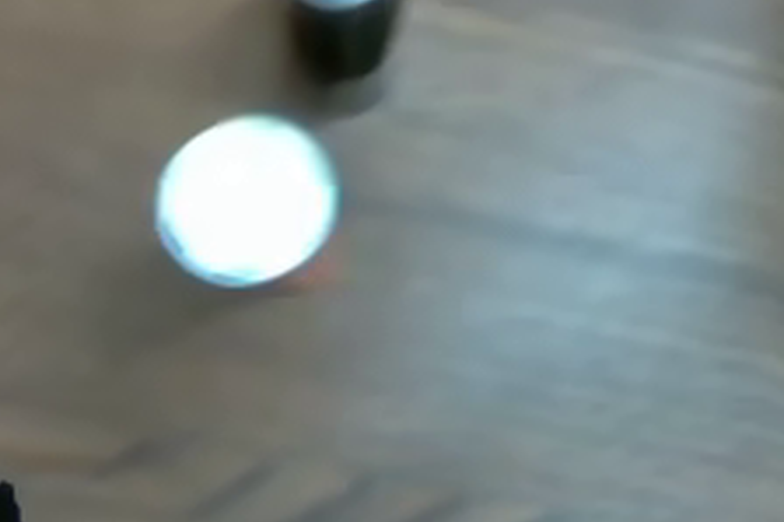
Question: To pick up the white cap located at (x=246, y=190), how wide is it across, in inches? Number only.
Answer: 1.4

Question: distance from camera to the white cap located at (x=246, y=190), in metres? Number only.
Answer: 0.232

